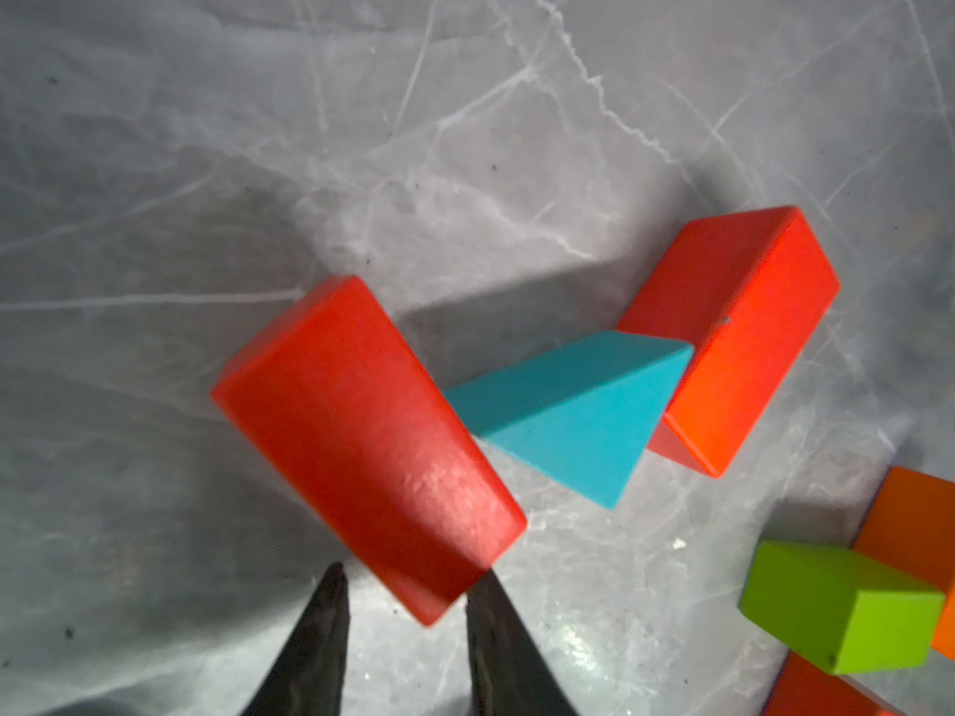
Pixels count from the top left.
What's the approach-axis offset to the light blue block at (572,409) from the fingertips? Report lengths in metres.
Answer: ~0.007 m.
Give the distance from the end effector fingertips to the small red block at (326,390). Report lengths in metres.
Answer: ~0.054 m.
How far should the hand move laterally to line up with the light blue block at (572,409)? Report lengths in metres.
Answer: Right: 0.031 m.
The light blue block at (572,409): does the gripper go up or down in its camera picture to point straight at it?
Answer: Up.
